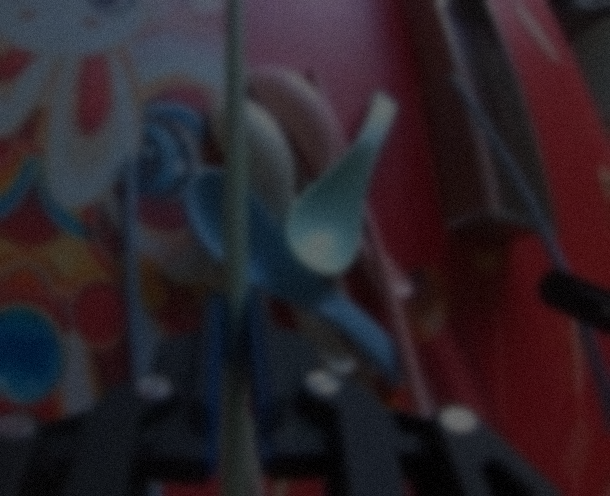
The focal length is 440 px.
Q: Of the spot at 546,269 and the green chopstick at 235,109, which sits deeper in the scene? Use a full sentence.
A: For the spot at 546,269 versus the green chopstick at 235,109, the deeper object is the spot at 546,269.
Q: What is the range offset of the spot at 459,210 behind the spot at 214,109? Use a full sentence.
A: Along the optical axis, the spot at 459,210 is offset behind the spot at 214,109 by 0.063m.
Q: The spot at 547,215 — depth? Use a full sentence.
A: The distance between the lens and the spot at 547,215 is 0.292m.
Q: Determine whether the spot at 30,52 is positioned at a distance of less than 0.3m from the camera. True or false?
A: True.
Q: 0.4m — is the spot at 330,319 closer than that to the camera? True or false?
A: True.
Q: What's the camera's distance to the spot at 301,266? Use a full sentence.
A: The depth of the spot at 301,266 is 0.187m.
